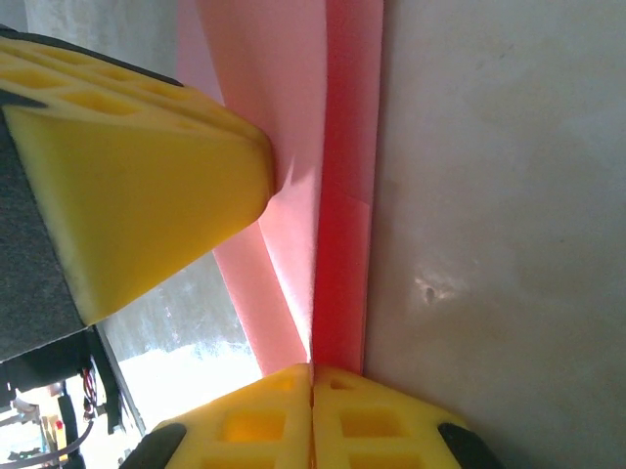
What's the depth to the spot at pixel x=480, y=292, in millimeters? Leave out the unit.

62

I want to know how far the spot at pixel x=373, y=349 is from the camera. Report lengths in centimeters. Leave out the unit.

8.3

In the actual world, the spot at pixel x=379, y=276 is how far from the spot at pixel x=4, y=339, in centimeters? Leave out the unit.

6.7

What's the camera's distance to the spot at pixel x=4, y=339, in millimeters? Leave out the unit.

63

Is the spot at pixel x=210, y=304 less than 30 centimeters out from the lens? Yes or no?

Yes.

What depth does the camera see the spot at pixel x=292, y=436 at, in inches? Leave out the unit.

2.4

